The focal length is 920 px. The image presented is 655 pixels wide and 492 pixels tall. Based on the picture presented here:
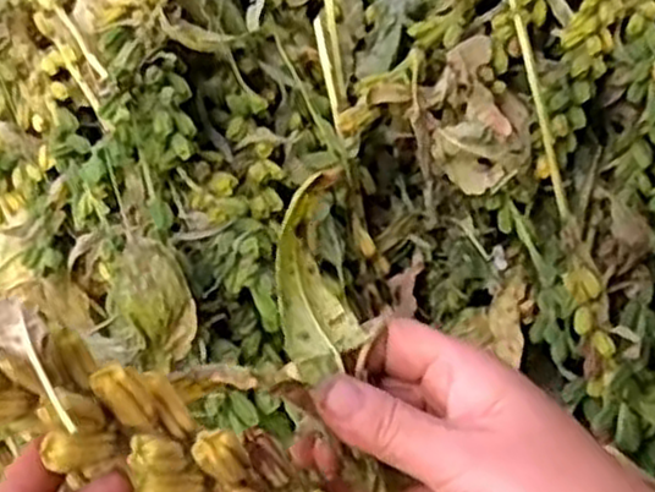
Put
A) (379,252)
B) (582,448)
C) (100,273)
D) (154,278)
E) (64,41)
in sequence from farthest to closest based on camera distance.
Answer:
(379,252) → (64,41) → (100,273) → (154,278) → (582,448)

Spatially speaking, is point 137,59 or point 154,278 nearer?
point 154,278

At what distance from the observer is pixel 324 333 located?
351mm

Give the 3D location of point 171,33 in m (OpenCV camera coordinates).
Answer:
(-0.126, -0.172, 0.740)

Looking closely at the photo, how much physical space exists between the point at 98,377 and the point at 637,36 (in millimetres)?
697

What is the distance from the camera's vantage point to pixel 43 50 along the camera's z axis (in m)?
0.799

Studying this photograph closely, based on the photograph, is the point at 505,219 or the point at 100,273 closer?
the point at 100,273

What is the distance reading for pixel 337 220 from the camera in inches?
31.70

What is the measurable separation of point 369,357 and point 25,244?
462 mm

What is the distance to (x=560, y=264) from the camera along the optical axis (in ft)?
2.627

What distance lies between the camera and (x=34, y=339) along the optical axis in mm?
266

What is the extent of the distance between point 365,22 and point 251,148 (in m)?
0.247

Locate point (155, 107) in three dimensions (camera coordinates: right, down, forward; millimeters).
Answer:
(-132, -107, 702)

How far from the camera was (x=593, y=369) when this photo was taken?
78.6 centimetres

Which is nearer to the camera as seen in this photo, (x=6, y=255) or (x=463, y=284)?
(x=6, y=255)

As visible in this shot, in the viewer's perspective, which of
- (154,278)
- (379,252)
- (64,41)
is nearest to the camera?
(154,278)

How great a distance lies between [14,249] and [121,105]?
15.7 centimetres

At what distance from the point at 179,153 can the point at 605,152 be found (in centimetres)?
41.6

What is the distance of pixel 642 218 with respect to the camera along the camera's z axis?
81.0 centimetres

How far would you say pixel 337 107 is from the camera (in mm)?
856

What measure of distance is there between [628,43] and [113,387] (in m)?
0.686

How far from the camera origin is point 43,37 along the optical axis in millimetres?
801

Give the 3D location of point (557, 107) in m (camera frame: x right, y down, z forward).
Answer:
(0.200, -0.121, 0.811)
